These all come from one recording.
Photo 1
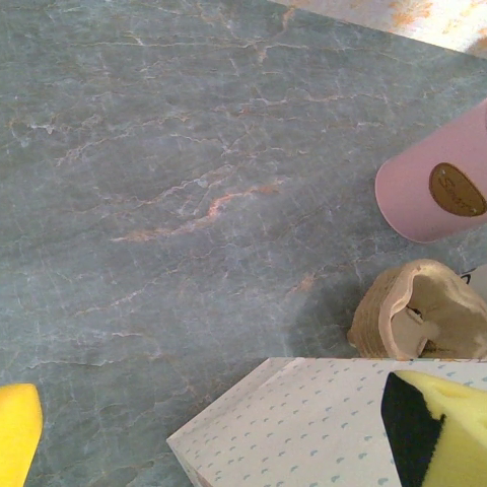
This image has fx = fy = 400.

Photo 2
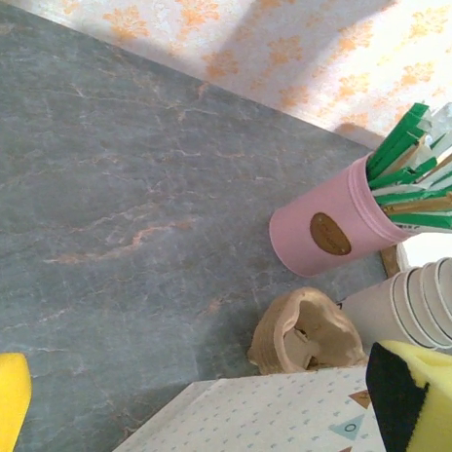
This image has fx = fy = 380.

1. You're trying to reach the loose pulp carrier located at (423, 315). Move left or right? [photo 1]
right
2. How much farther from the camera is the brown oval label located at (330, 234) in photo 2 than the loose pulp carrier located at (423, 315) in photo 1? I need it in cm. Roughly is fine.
7
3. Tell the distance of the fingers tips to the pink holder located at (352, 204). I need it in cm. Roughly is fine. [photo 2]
36
